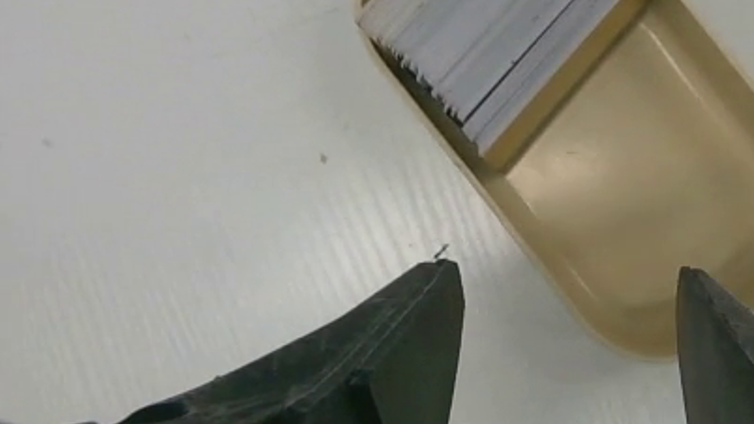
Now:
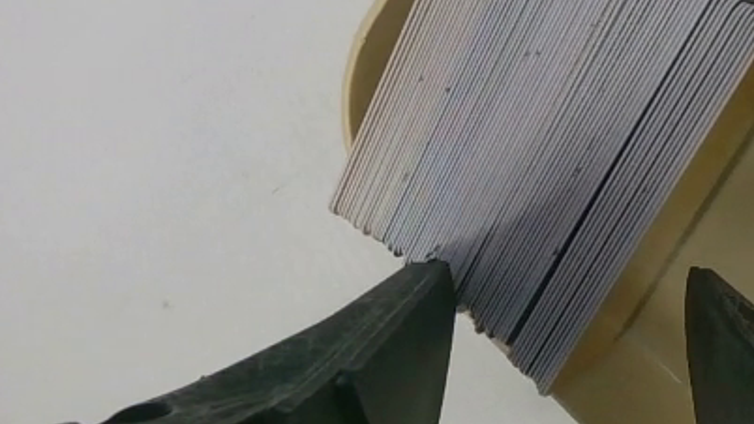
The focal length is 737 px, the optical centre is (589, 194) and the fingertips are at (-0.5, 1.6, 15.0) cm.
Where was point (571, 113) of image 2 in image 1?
out of view
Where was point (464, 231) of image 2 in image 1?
[457, 41]
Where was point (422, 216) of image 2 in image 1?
[428, 30]
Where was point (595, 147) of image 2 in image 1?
[549, 4]
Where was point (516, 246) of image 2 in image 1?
[488, 56]
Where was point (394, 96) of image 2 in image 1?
out of view
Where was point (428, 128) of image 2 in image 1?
out of view
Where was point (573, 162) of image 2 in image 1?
[534, 11]
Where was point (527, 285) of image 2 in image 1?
[488, 81]
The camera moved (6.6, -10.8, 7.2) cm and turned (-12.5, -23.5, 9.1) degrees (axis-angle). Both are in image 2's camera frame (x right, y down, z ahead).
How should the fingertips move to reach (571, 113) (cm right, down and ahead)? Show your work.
Match in image 1: out of view, so can't triangulate
Estimated depth ≈ 13.2 cm
Right of the camera = (x − centre x) × depth / focal length = (571 − 589) × 13.2 / 737 = -0.3 cm
Down from the camera = (y − centre y) × depth / focal length = (113 − 194) × 13.2 / 737 = -1.5 cm
Offset = (right, down, depth) − fingertips = (-0.3, -1.5, 13.2) − (-0.5, 1.6, 15.0) = (0.2, -3.1, -1.8) cm
Between the fingers? no
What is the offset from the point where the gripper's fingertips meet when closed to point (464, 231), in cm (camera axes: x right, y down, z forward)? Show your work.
Match in image 1: (457, 41)
Lens distortion: small
Corrected for the turn = (457, 41) rotated by (12.5, 23.5, -9.1) degrees = (727, -140)
Parallax in y = -140 − 231 = -371 px
Pixels from centre = -140 − 194 = -334 px
Depth = (focal length × move down − pixels from centre × move ahead) / parallax = (737 × (-10.8) − (-334) × 7.2) / (-371) = (-7959.6 − (-2404.8)) / (-371) = -5554.8 / (-371) = 15.0 cm
Right of the camera = (x − centre x) × depth / focal length = (464 − 589) × 15.0 / 737 = -2.5 cm
Down from the camera = (y − centre y) × depth / focal length = (231 − 194) × 15.0 / 737 = 0.8 cm
Offset = (right, down, depth) − fingertips = (-2.5, 0.8, 15.0) − (-0.5, 1.6, 15.0) = (-2.0, -0.8, 0.0) cm
Between the fingers? maybe
